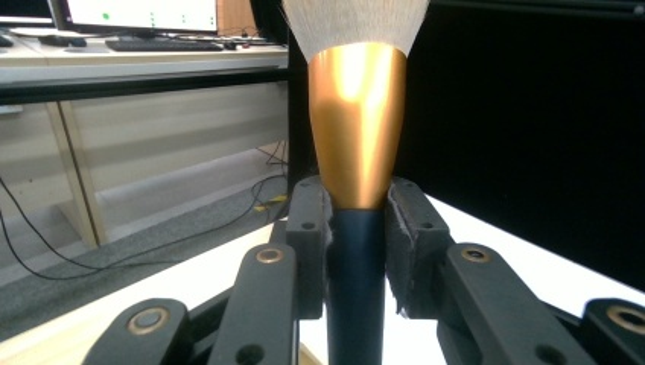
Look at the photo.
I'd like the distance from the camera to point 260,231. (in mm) 481
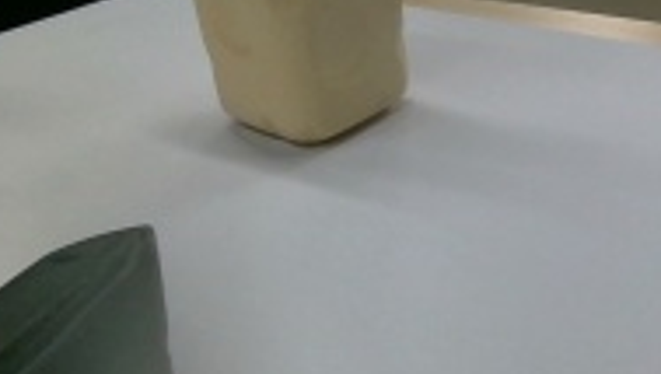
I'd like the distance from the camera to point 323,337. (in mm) 257
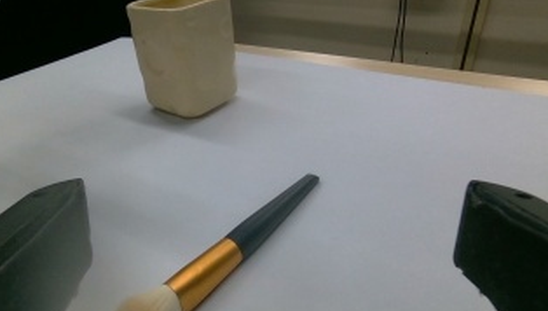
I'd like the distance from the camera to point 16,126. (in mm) 386
